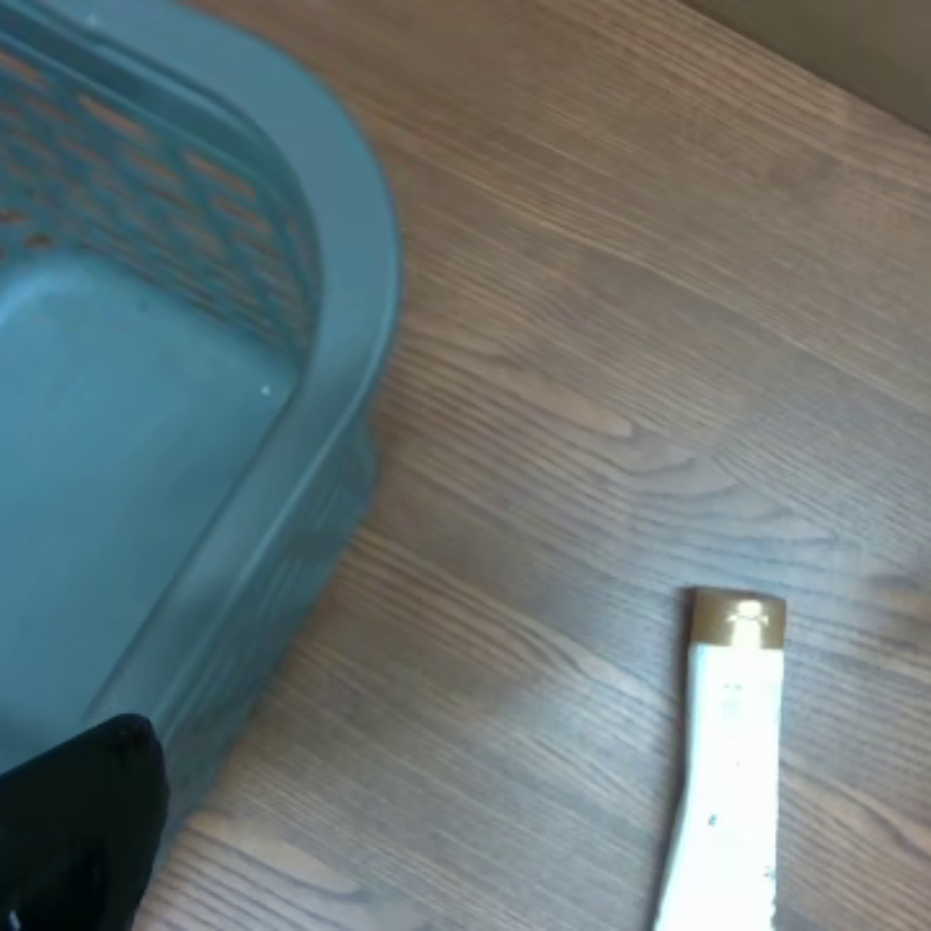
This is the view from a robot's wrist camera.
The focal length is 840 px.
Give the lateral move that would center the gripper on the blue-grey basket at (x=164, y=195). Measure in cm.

left: 15 centimeters

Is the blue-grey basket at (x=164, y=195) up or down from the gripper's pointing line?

up

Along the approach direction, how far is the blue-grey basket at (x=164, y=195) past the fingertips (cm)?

23 centimeters

